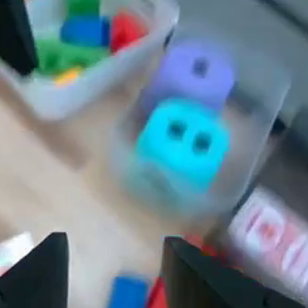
### If you stretched a string from pixel [20, 156] straight to pixel [302, 116], how long would it be in centimeters? Round it. Just the number.
31

### please estimate depth for pixel [20, 156]
Report lengths in centimeters. Round it. Just the number.
46

### Tell me whether pixel [163, 11] is closer to the camera than pixel [44, 303]. (Y/N)
N

### Is pixel [133, 257] nearer to the camera than pixel [17, 26], or the other way round?
pixel [17, 26]

### Tell me how far into the scene pixel [142, 227] sits, measured from the camera. Report lengths in centimeters. Round it. Just the number.
46

### What's the depth of pixel [302, 116] in this frame in centimeters? Round it. Just the number.
50

### Could you work out the distance between pixel [133, 257] and pixel [163, 11] in centimeters? Round it. Just the number.
29

